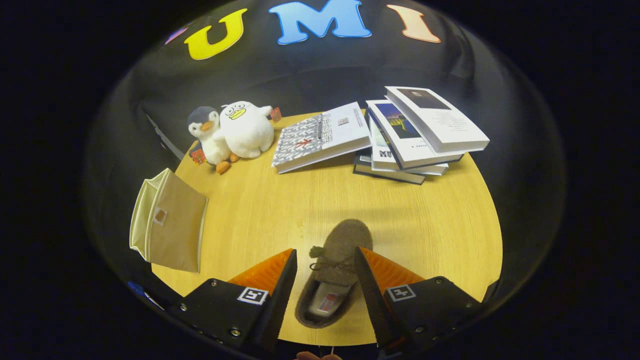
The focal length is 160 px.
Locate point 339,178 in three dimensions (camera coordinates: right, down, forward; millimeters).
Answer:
(34, -22, 384)

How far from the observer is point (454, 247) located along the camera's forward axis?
241 millimetres

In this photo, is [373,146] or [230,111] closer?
[373,146]

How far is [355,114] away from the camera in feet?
1.200

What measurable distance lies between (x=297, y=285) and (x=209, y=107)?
57.4 cm

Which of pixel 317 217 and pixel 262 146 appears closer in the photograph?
pixel 317 217

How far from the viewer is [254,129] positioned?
15.89 inches

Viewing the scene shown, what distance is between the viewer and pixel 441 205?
0.974ft

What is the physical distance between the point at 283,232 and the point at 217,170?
1.085ft

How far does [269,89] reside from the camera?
0.527m

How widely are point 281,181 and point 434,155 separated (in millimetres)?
357

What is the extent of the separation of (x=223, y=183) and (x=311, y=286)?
1.387 ft

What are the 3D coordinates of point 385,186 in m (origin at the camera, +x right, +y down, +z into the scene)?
(0.135, 0.001, 0.349)

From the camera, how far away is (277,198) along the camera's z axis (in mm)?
384

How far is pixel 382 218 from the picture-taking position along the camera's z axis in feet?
1.027

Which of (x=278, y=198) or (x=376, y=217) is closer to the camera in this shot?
(x=376, y=217)

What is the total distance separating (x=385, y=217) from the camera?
0.314 m
